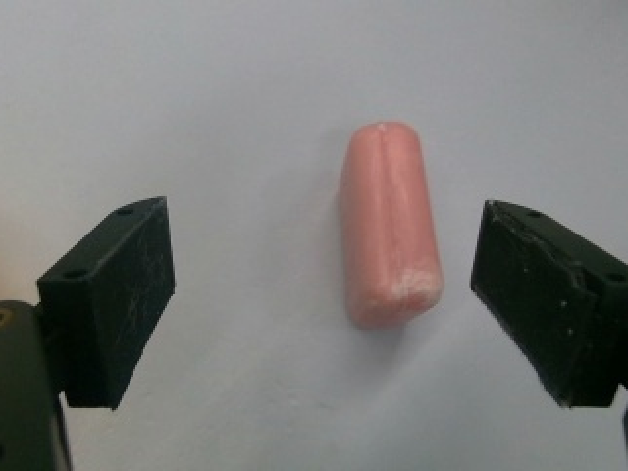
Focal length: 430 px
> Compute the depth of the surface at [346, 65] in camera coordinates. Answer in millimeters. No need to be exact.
251
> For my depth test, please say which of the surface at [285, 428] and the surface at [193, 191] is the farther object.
surface at [193, 191]
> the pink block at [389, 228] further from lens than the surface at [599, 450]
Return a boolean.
False
